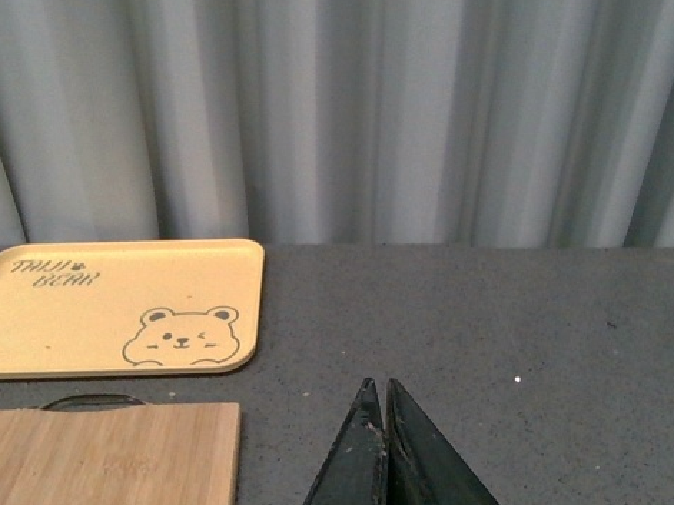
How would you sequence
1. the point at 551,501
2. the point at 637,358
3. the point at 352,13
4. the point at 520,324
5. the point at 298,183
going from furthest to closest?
the point at 298,183, the point at 352,13, the point at 520,324, the point at 637,358, the point at 551,501

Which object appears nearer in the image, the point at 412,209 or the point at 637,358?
the point at 637,358

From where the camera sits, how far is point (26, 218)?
0.701 m

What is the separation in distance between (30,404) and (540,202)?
0.586 m

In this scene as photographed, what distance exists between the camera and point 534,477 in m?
0.405

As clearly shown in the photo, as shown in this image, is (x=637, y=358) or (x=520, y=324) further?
(x=520, y=324)

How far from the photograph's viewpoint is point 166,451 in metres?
0.396

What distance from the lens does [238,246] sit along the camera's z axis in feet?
2.260

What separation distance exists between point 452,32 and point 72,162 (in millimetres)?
440

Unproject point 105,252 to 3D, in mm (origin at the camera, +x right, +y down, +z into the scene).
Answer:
(-283, 0, 685)

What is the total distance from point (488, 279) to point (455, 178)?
133 mm

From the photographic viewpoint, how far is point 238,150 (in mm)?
676

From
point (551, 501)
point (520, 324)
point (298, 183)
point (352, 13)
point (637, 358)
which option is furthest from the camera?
point (298, 183)

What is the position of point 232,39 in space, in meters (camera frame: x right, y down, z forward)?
(-0.113, -0.231, 0.618)

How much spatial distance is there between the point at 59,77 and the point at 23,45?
48mm

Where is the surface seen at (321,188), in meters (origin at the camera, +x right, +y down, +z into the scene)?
(-0.019, -0.076, 0.681)

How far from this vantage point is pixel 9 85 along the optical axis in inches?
24.00

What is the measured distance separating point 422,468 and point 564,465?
39.3cm

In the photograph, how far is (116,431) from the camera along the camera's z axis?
1.362 feet

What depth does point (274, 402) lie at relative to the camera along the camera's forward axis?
0.466 meters

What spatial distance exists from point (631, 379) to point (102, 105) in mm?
591

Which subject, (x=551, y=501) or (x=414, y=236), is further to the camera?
(x=414, y=236)

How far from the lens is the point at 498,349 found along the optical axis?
531 mm
